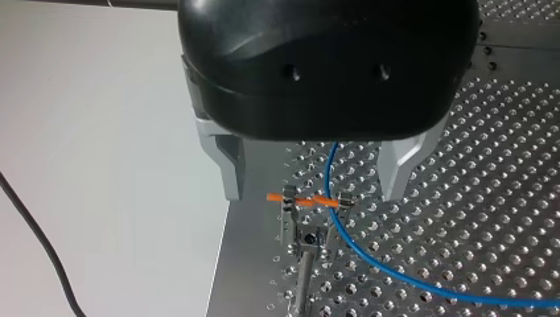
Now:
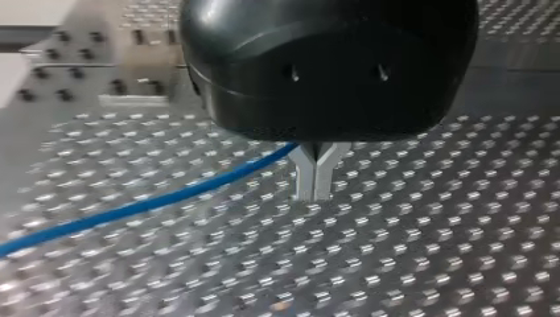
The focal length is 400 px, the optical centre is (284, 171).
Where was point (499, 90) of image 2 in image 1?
out of view
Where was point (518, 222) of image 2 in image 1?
out of view
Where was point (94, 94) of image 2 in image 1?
hidden
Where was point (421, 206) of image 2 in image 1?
[532, 139]
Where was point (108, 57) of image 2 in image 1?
hidden
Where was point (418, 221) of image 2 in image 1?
[530, 147]
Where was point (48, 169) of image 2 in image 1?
hidden
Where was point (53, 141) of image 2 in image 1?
hidden
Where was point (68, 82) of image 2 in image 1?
hidden
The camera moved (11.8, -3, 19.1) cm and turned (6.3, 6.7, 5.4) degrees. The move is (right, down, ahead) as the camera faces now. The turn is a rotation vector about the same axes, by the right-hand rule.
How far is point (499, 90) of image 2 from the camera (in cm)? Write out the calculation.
In image 1: out of view, so can't triangulate
Estimated depth ≈ 35.6 cm
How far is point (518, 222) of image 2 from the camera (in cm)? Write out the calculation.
In image 1: out of view, so can't triangulate
Estimated depth ≈ 25.9 cm
